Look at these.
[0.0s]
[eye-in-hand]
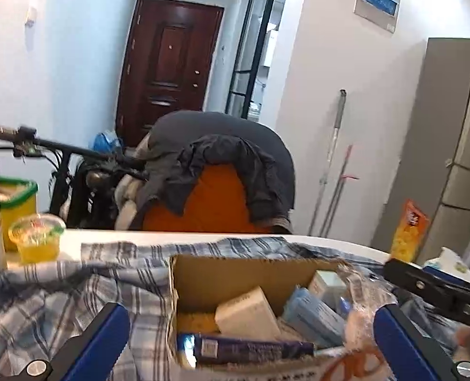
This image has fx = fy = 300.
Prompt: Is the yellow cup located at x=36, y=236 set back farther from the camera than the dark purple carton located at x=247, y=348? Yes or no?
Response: Yes

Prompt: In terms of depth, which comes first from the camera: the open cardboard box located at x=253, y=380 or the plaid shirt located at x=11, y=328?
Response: Of the open cardboard box located at x=253, y=380 and the plaid shirt located at x=11, y=328, the lower depth value goes to the open cardboard box.

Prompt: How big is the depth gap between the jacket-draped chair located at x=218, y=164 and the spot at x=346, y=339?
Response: Measured from the camera, the jacket-draped chair located at x=218, y=164 sits behind the spot at x=346, y=339 by 0.543 meters.

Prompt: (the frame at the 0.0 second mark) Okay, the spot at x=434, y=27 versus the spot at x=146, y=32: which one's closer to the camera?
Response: Of the spot at x=434, y=27 and the spot at x=146, y=32, the lower depth value goes to the spot at x=434, y=27.

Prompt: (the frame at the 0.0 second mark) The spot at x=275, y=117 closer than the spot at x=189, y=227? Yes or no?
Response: No

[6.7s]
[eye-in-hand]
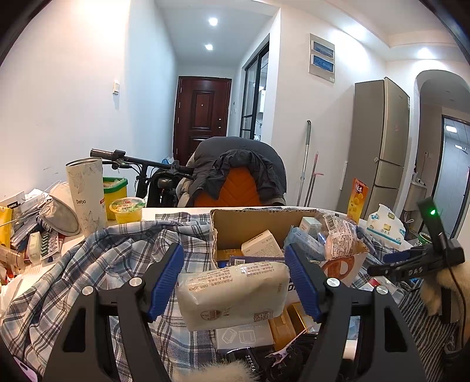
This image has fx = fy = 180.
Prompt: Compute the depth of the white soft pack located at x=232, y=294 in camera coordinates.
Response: In camera coordinates, the white soft pack located at x=232, y=294 has a depth of 0.096 meters.

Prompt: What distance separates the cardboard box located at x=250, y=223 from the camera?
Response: The distance between the lens and the cardboard box located at x=250, y=223 is 0.295 meters.

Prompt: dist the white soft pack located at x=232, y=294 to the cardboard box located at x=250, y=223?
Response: The Euclidean distance from the white soft pack located at x=232, y=294 to the cardboard box located at x=250, y=223 measures 0.201 meters.

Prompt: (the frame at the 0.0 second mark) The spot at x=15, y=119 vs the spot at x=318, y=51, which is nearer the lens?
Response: Comparing the spot at x=15, y=119 and the spot at x=318, y=51, the smaller distance from the camera belongs to the spot at x=15, y=119.

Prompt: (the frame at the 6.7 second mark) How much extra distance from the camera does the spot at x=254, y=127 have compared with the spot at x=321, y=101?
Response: Along the viewing axis, the spot at x=254, y=127 lies beyond the spot at x=321, y=101 by 0.908 meters.

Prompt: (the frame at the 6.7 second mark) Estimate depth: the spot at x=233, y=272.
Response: As far as I can tell, the spot at x=233, y=272 is 0.105 meters from the camera.

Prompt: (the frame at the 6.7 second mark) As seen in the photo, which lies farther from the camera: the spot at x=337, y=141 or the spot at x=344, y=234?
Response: Measured from the camera, the farther of the spot at x=337, y=141 and the spot at x=344, y=234 is the spot at x=337, y=141.

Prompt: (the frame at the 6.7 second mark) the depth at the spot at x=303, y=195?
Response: The distance from the camera to the spot at x=303, y=195 is 1.678 meters.

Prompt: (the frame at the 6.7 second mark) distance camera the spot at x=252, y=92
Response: As far as I can tell, the spot at x=252, y=92 is 2.310 meters from the camera.

